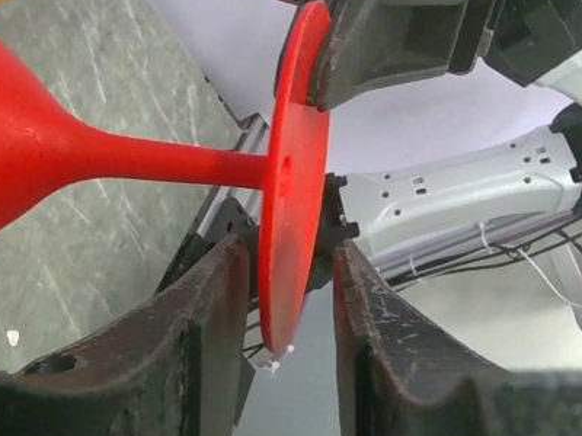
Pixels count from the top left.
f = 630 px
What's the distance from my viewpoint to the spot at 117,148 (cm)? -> 14 cm
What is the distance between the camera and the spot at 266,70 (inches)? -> 31 in
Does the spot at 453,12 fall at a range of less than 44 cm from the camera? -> Yes
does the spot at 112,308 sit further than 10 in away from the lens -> Yes
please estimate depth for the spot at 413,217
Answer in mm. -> 512 mm
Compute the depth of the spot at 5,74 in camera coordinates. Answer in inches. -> 5 in
